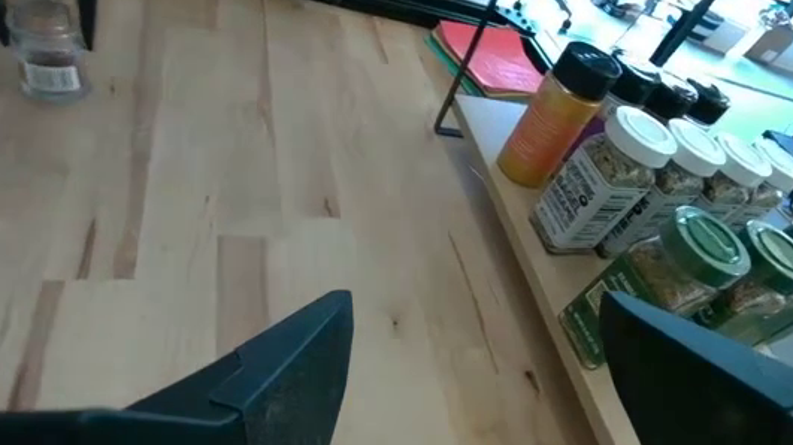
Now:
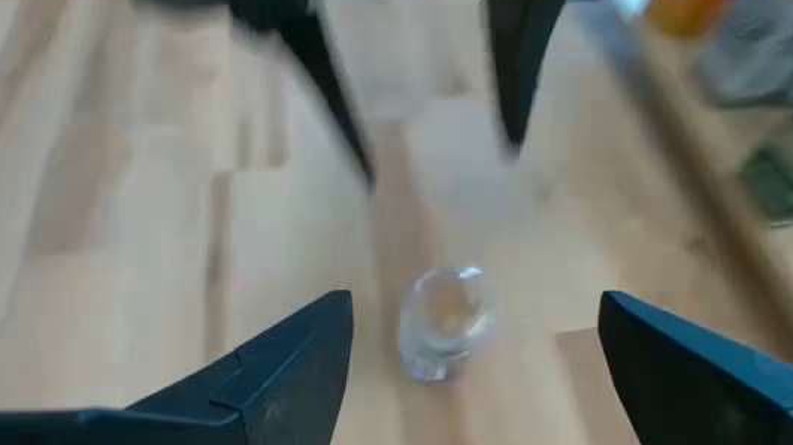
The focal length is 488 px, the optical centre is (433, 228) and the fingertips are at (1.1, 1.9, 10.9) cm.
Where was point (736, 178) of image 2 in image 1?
[561, 320]
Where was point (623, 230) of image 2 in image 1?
[465, 359]
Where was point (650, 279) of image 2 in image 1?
[487, 410]
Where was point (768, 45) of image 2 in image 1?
[585, 211]
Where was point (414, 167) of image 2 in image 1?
[272, 286]
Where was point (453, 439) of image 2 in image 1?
out of view
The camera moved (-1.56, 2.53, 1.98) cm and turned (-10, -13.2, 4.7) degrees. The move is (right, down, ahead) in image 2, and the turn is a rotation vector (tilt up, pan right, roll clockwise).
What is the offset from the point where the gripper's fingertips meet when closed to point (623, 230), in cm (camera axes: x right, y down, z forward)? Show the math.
In image 1: (465, 359)
Lens distortion: small
Corrected for the turn = (465, 359) rotated by (10, 13.2, -4.7) degrees = (587, 267)
Parallax in y = 267 - 230 = 37 px
Pixels from centre = 267 - 228 = 39 px
Depth = (focal length * move down - pixels from centre * move ahead) / parallax = (488 * 2.53 - 39 * 1.98) / 37 = (1234.64 - 77.22) / 37 = 1157.42 / 37 = 31.3 cm
Right of the camera = (x - centre x) * depth / focal length = (623 - 433) * 31.3 / 488 = 12.2 cm
Down from the camera = (y - centre y) * depth / focal length = (230 - 228) * 31.3 / 488 = 0.1 cm
From the fingertips = (right, down, depth) - fingertips = (12.2, 0.1, 31.3) - (1.1, 1.9, 10.9) = (11.1, -1.8, 20.4) cm
If I closed now, would that point be between the fingertips? no
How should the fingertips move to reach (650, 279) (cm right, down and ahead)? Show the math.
In image 1: (487, 410)
Lens distortion: small
Corrected for the turn = (487, 410) rotated by (10, 13.2, -4.7) degrees = (612, 315)
Parallax in x = 612 - 650 = -38 px
Pixels from centre = 612 - 433 = 179 px
Depth = (focal length * move right - pixels from centre * move ahead) / parallax = (488 * (-1.56) - 179 * 1.98) / (-38) = (-761.28 - 354.42) / (-38) = -1115.7 / (-38) = 29.4 cm
Right of the camera = (x - centre x) * depth / focal length = (650 - 433) * 29.4 / 488 = 13.1 cm
Down from the camera = (y - centre y) * depth / focal length = (279 - 228) * 29.4 / 488 = 3.1 cm
From the fingertips = (right, down, depth) - fingertips = (13.1, 3.1, 29.4) - (1.1, 1.9, 10.9) = (12.0, 1.2, 18.5) cm
If I closed now, would that point be between the fingertips? no
